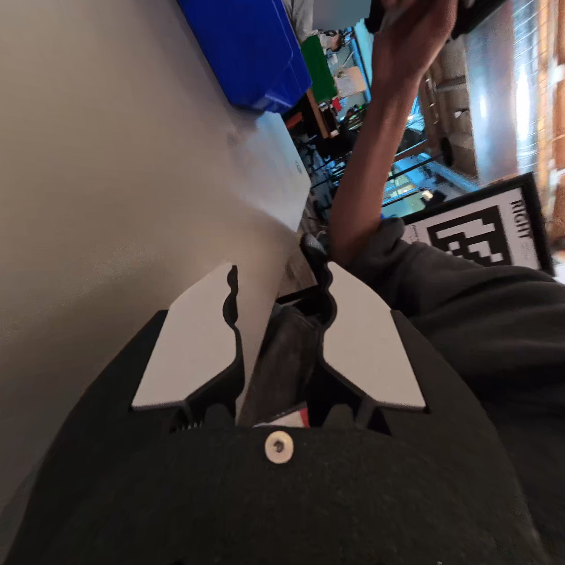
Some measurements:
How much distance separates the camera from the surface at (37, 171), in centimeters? 10.8 centimeters.
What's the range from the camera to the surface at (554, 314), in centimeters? 26.9 centimeters.
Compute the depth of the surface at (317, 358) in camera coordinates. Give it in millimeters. 73 millimeters.
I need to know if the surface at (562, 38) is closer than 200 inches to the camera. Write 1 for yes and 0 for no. 1
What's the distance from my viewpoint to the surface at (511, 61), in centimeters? 282.8 centimeters.
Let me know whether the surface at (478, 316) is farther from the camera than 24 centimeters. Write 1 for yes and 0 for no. 1
